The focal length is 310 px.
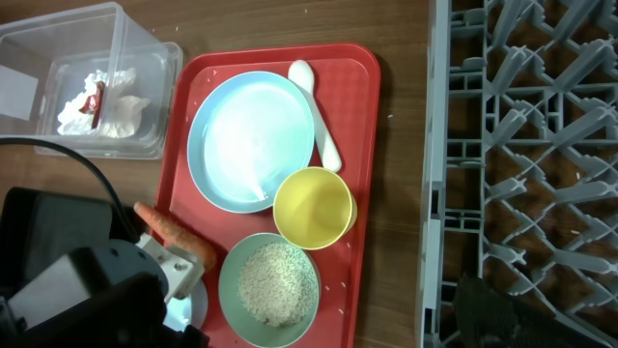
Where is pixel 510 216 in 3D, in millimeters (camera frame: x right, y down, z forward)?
(197, 41, 299)

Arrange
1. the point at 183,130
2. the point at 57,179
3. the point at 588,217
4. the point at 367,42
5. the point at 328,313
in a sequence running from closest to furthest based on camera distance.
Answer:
the point at 588,217 → the point at 328,313 → the point at 367,42 → the point at 183,130 → the point at 57,179

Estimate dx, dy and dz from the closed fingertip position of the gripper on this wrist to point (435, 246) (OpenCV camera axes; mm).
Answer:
(98, 20, 139)

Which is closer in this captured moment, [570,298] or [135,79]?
[570,298]

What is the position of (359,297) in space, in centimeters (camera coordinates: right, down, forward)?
(6.0, 13.6, 34.2)

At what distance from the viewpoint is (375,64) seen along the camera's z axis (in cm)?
35.8

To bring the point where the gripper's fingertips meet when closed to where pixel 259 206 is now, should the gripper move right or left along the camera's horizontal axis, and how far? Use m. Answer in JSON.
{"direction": "left", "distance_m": 0.057}

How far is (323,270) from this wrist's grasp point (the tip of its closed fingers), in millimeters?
276

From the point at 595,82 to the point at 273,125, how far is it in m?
0.33

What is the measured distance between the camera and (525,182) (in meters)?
0.30

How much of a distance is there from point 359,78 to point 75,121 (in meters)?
0.45

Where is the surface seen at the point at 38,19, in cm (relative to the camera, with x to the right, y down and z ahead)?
(-39.9, -22.9, 46.4)

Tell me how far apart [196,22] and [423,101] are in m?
0.37

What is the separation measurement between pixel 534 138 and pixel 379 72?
168 mm

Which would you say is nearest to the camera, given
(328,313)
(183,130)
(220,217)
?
(328,313)

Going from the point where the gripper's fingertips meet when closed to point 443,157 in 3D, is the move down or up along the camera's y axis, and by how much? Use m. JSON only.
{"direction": "up", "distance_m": 0.047}

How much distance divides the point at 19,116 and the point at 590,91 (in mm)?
819

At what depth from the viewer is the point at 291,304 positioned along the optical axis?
354mm

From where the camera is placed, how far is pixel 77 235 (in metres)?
0.49

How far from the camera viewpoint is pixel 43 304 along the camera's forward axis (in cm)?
17.1

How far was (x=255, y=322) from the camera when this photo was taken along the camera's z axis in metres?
0.36

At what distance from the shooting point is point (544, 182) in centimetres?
28.8

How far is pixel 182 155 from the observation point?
1.499 feet

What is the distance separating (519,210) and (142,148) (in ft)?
1.64

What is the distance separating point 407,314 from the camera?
0.32 meters

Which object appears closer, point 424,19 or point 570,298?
point 570,298

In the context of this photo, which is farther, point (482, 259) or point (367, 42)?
point (367, 42)
